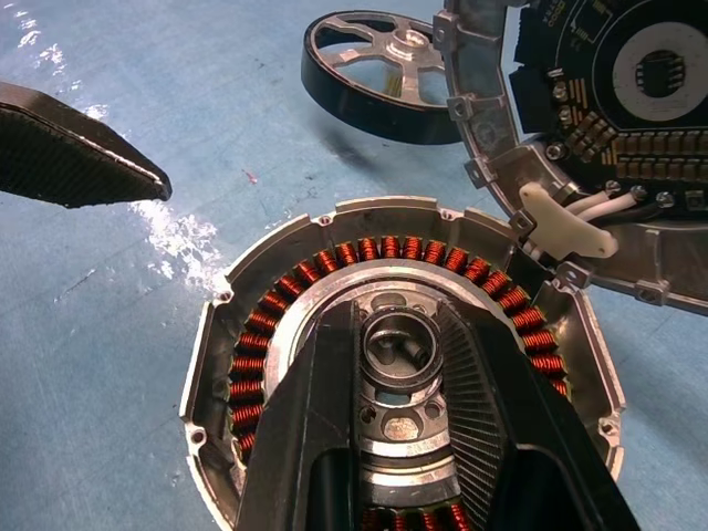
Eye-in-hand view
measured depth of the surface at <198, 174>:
19.1 cm
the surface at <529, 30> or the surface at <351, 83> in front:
the surface at <529, 30>
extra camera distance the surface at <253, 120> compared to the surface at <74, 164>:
12.0 cm
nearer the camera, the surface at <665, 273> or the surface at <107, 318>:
the surface at <665, 273>
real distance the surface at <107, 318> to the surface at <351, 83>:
12.1 cm
